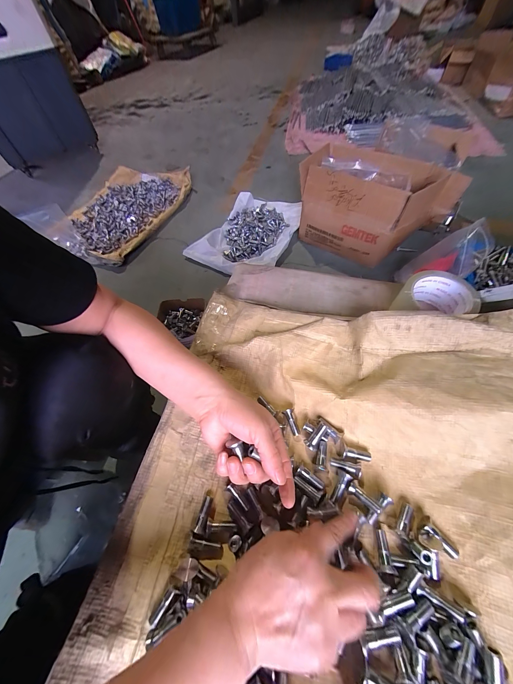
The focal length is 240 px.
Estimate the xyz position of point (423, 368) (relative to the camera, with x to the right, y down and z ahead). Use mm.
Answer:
(210, 33, 303)

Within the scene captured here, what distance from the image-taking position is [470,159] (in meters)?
1.329

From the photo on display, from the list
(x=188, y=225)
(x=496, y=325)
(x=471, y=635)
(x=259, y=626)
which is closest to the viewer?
(x=259, y=626)

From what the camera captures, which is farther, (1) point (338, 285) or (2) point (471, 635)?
(1) point (338, 285)

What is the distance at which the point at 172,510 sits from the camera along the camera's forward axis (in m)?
0.273

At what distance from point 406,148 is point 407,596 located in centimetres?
120.0

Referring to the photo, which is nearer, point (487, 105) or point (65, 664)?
point (65, 664)

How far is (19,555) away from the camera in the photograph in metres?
0.515

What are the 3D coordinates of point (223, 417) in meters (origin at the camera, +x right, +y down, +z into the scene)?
(-0.034, 0.078, 0.246)

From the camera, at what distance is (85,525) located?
1.239 ft

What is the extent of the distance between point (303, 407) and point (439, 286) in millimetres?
296

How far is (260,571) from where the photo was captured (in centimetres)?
19.9

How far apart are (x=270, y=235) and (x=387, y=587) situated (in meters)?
1.049

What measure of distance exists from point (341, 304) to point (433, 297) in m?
0.150

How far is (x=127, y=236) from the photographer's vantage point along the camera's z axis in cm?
109.9

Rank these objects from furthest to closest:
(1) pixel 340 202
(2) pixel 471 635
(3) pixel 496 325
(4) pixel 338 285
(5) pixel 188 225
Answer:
(5) pixel 188 225, (1) pixel 340 202, (4) pixel 338 285, (3) pixel 496 325, (2) pixel 471 635

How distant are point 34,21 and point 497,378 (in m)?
2.259

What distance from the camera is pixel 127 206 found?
1.236 m

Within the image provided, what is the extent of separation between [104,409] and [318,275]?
1.335 ft

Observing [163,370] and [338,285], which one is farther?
[338,285]

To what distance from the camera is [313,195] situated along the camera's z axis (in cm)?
85.7

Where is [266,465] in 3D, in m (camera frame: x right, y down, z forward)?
(0.009, 0.117, 0.228)

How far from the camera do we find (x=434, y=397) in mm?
276
